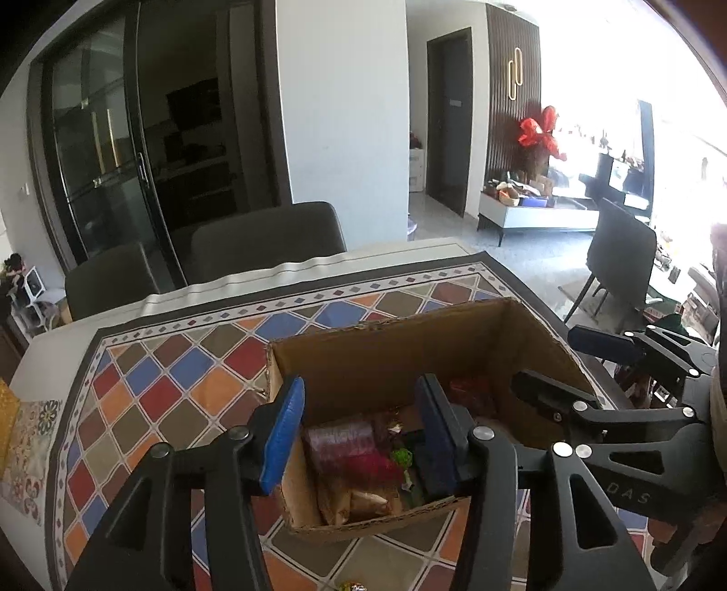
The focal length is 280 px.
Q1. which one is more distant the open cardboard box at 409,346 or the tiled-pattern cloth at 182,391
A. the tiled-pattern cloth
B. the open cardboard box
A1. A

Q2. For the log: distance between the open cardboard box at 409,346 and the tiled-pattern cloth at 182,391?
A. 20 cm
B. 34 cm
C. 12 cm
A2. B

Q3. Depth of the spot at pixel 170,202 from the viewer?
A. 372 cm
B. 252 cm
A3. B

Q4. farther from camera: the spot at pixel 449,458 or the spot at pixel 175,210?
A. the spot at pixel 449,458
B. the spot at pixel 175,210
A4. B

Q5. Tell me: the spot at pixel 341,158 or the spot at pixel 175,312, which is nearer the camera?
A. the spot at pixel 175,312
B. the spot at pixel 341,158
A5. A

